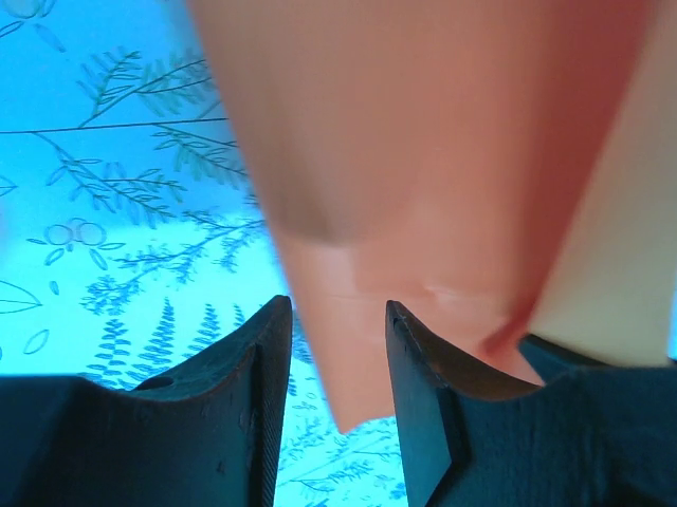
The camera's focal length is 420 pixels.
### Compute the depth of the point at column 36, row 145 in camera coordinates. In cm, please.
14 centimetres.

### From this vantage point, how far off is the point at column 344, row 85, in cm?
Roughly 18 centimetres.

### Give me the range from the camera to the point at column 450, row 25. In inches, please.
Around 7 inches.

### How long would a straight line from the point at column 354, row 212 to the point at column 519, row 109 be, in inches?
It comes to 4 inches.

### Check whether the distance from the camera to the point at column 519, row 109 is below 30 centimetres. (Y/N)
Y.

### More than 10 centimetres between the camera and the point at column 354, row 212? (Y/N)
Y.

